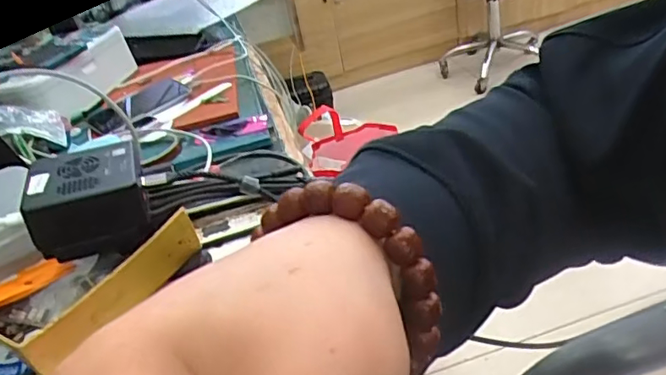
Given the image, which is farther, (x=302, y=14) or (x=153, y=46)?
(x=302, y=14)

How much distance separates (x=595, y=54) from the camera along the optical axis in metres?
0.31

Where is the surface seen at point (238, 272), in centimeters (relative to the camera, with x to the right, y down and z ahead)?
(-2.5, 2.2, 14.8)

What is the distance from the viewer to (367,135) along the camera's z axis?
1627 millimetres

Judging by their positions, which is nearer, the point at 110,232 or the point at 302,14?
the point at 110,232

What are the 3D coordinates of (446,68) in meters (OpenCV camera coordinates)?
(0.568, -0.593, 2.833)

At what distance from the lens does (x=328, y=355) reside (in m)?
0.13

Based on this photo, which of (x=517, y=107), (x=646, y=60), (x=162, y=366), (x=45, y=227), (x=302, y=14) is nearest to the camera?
(x=162, y=366)

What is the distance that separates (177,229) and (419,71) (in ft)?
8.34

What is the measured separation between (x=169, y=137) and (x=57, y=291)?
0.30 m

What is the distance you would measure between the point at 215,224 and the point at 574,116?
1.162ft

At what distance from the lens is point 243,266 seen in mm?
150

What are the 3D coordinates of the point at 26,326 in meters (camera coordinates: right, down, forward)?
(-0.221, 0.100, 0.408)

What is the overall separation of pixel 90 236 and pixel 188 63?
0.54 meters

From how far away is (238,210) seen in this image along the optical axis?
1.825ft

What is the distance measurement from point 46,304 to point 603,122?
0.39 m

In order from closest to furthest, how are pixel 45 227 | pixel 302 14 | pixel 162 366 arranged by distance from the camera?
pixel 162 366, pixel 45 227, pixel 302 14

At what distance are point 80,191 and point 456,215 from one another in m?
0.28

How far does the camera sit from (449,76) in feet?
9.31

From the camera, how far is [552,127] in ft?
0.98

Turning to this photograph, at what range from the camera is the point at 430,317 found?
0.18 metres

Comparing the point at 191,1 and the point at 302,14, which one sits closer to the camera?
the point at 191,1

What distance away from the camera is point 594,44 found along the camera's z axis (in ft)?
1.03
